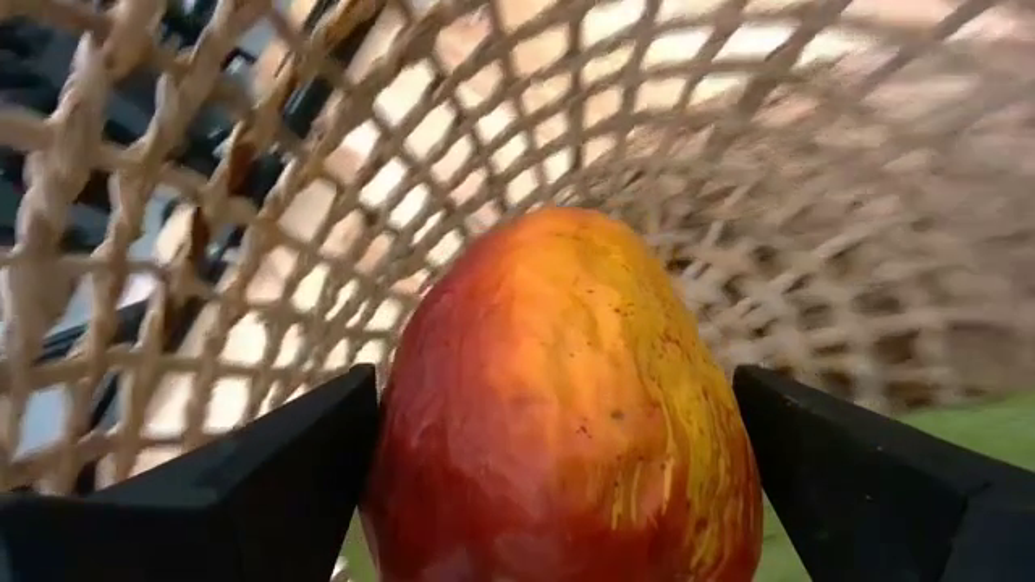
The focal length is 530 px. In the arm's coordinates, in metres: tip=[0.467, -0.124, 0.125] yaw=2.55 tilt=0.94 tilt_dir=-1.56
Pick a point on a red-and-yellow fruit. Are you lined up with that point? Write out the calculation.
Red-and-yellow fruit: at (565, 403)
Spot straight below the gripper: (564, 385)
Error right in the picture: about 0.017 m
Error up in the picture: about -0.009 m
Picture right, in the arm's axes = (cos(yaw), sin(yaw)) = (cos(2.55), sin(2.55)) = (-0.830, 0.558)
Picture up, in the arm's axes = (-sin(yaw), cos(yaw)) = (-0.558, -0.830)
Move = error right * picture right + error up * picture up = 0.017 * (-0.830, 0.558) + (-0.009) * (-0.558, -0.830) = (-0.009, 0.017) m
Target = tip + move = (0.467, -0.124) + (-0.009, 0.017) = (0.458, -0.107) m
Distance to move = sqrt((-0.009)^2 + 0.017^2) = 0.019 m
Lined up (within 0.02 m)? 0.019 < 0.02, so yes
